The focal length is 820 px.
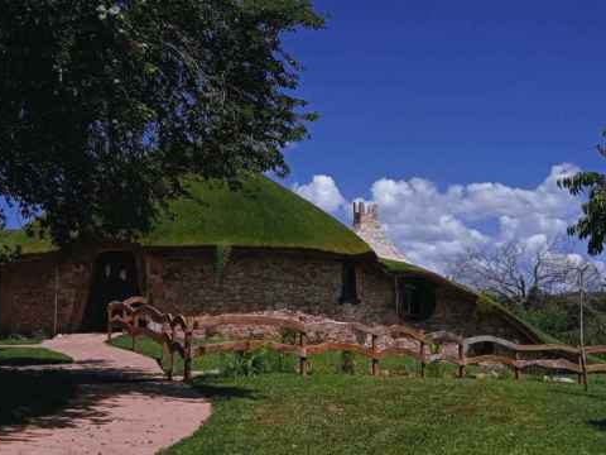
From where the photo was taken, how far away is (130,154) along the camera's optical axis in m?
12.8

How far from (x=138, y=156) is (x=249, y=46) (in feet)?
8.44

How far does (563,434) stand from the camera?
10.2 meters

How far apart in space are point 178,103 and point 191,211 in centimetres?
1440

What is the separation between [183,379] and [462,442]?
23.7ft

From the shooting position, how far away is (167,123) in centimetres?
1319

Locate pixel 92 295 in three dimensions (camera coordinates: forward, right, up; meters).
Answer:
(28.10, -7.18, -2.31)

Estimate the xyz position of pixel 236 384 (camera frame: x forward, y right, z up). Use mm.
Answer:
(14431, -1163, -2758)

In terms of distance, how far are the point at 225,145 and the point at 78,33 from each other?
13.6 feet

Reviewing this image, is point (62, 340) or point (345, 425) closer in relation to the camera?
point (345, 425)

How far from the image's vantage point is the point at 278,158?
47.2 ft

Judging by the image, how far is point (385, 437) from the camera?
9.74m

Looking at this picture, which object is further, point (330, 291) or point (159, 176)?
point (330, 291)

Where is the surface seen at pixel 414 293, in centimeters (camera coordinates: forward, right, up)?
(3456, 469, -279)

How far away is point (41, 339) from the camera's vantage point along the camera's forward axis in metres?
25.8

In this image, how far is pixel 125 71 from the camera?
1105cm

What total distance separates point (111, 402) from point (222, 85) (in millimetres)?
5186

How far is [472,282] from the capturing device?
46.0 m

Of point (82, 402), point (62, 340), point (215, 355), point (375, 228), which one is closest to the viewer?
point (82, 402)

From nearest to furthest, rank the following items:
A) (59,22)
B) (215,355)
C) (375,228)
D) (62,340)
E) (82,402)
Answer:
(59,22), (82,402), (215,355), (62,340), (375,228)

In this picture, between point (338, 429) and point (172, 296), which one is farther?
point (172, 296)

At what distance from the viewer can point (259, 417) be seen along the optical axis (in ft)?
36.5

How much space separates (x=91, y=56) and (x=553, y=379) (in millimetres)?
14343
